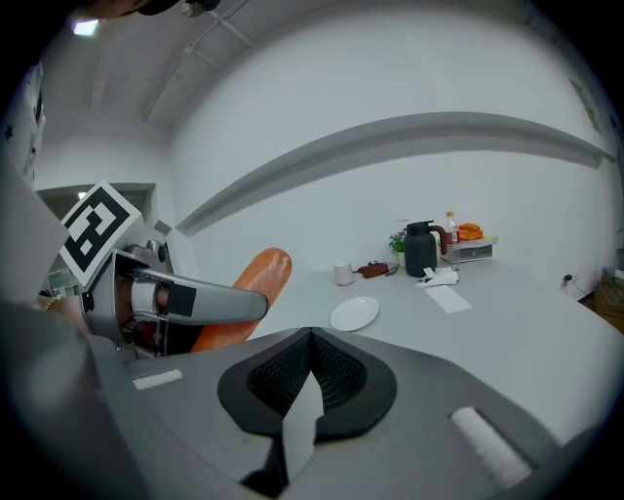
I'd like the distance from the camera to the spot at pixel (419, 275). I need it in m. No need to be exact. -> 0.51 metres.
In this picture, how far from the camera is the bottle at (449, 229)? I need it in m. No need to be exact. -> 0.44 metres.
Give the range difference of the spot at pixel (241, 166) relative to the spot at pixel (361, 134). I need it in m. No need to be exact. -> 0.21 metres.
